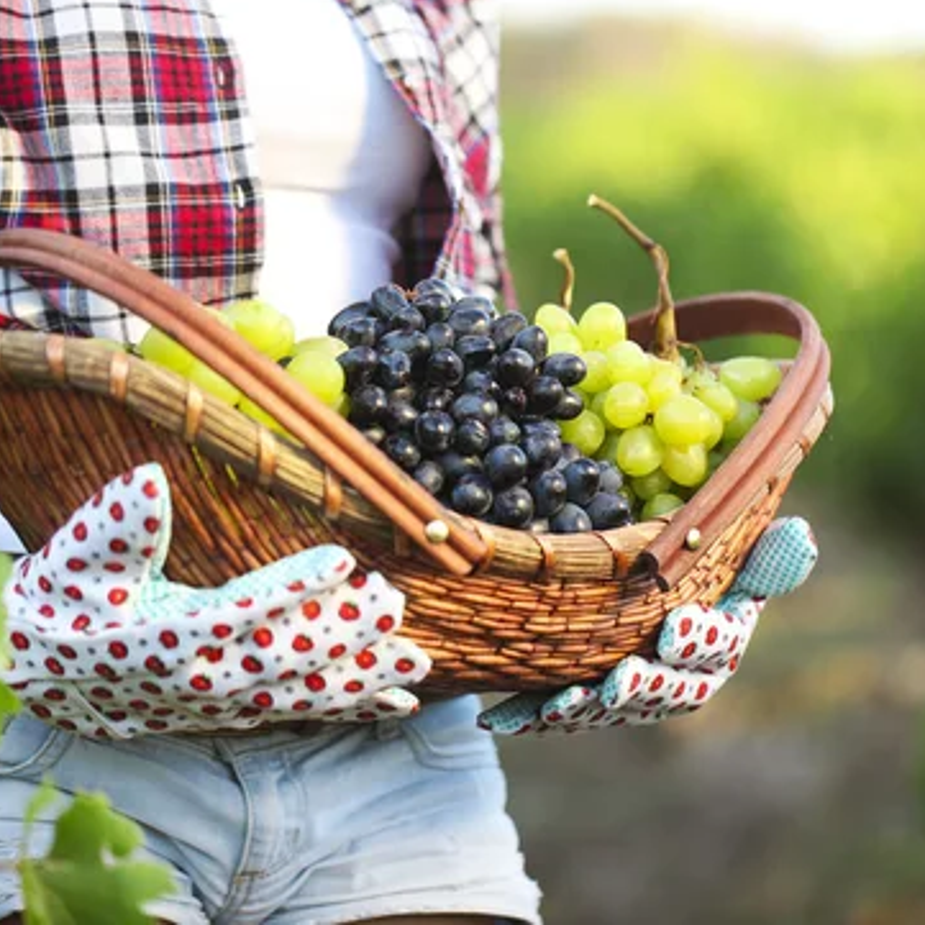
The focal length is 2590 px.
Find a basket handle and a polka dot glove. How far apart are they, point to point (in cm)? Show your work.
Basket handle: at (231, 367), depth ≈ 121.7 cm
Polka dot glove: at (198, 634), depth ≈ 122.8 cm
Offset in the image plane ≈ 12.7 cm
Depth offset = 122.8 − 121.7 = 1.1 cm
Straight-line distance = √(offset in the image plane² + depth offset²) = √(12.7² + 1.1²) = 12.7 cm
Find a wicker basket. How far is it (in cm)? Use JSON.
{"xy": [342, 477], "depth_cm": 124.2}
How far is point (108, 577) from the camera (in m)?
1.24
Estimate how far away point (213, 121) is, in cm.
147.6
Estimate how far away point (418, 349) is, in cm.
133.3
